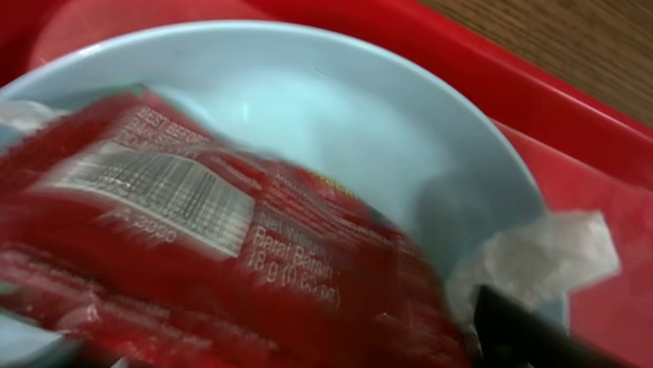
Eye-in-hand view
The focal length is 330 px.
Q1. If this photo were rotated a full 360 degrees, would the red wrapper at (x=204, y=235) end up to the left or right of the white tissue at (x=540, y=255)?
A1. Left.

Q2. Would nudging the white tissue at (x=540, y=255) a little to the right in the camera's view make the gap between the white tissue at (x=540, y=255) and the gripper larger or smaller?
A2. Larger.

